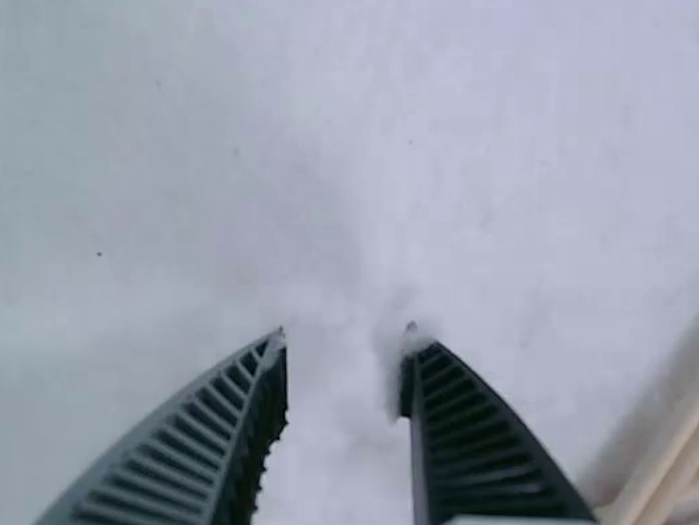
Prompt: Tell me the distance from the camera to point x=200, y=407.
Response: 10.4 centimeters.

Prompt: Tell me the distance from the camera to point x=121, y=243.
Response: 13.8 centimeters.

Prompt: Tell me the distance from the camera to point x=507, y=223.
Response: 14.3 centimeters.

Prompt: Tell me the distance from the camera to point x=349, y=240.
Response: 14.1 centimeters.

